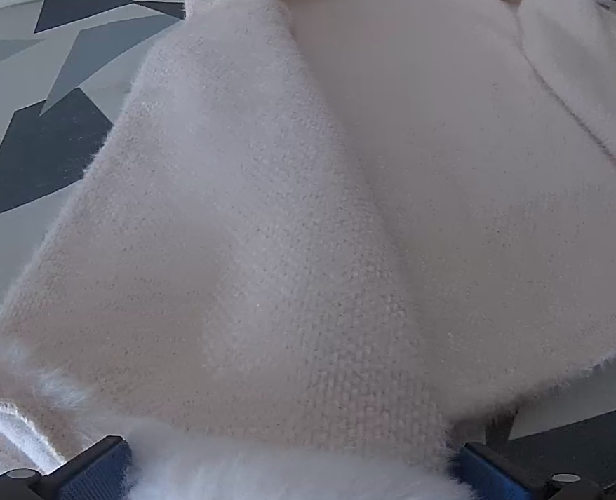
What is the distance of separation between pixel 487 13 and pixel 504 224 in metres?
0.277

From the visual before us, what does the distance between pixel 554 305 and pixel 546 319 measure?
0.010 metres

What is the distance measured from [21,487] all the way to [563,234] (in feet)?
0.826

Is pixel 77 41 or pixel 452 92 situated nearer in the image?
pixel 452 92

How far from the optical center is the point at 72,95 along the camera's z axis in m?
0.358

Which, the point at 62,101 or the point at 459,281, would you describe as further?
the point at 62,101

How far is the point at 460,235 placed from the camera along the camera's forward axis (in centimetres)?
24.2

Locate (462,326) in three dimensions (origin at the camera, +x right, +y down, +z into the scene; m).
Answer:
(0.063, 0.030, 0.208)

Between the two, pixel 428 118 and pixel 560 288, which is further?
pixel 428 118

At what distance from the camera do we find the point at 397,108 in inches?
12.37

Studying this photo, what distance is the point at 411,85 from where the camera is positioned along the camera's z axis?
0.333 m

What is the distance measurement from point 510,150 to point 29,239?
27.1 centimetres

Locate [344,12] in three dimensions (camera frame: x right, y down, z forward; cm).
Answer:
(3.2, -20.3, 41.5)

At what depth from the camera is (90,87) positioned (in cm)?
36.2

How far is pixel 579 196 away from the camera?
0.265m

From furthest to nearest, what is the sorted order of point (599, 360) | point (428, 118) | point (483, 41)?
point (483, 41), point (428, 118), point (599, 360)

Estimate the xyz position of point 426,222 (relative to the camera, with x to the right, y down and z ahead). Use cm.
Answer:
(5.6, -1.4, 24.7)

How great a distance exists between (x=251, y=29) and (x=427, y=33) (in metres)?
0.160

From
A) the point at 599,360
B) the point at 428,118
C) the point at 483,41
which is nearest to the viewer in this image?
the point at 599,360

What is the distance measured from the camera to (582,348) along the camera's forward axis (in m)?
0.201

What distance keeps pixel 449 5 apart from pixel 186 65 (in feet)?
0.908

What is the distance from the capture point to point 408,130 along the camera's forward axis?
298mm

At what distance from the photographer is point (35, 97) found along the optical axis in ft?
1.190
